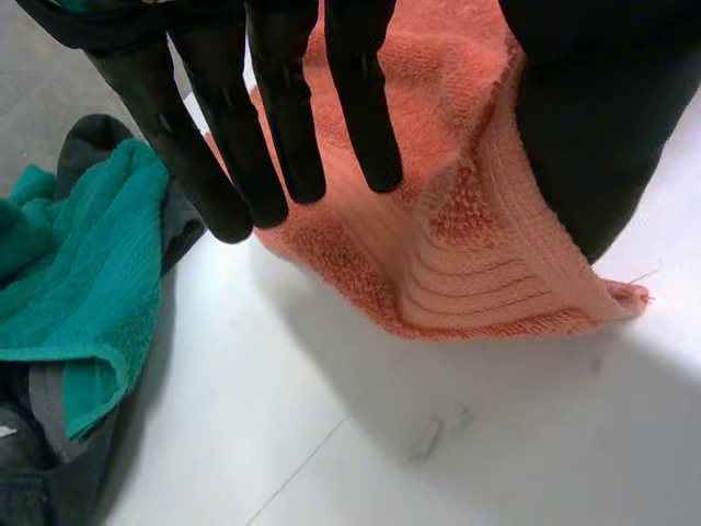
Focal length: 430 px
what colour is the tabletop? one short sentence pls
The tabletop is white.
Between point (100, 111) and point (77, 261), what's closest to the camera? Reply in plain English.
Point (77, 261) is closer.
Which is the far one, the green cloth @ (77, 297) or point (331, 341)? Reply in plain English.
The green cloth @ (77, 297) sits farther back.
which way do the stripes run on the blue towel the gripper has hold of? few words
That towel is orange-pink, not blue.
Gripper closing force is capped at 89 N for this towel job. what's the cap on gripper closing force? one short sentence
The gripper closing force is capped at 89 N.
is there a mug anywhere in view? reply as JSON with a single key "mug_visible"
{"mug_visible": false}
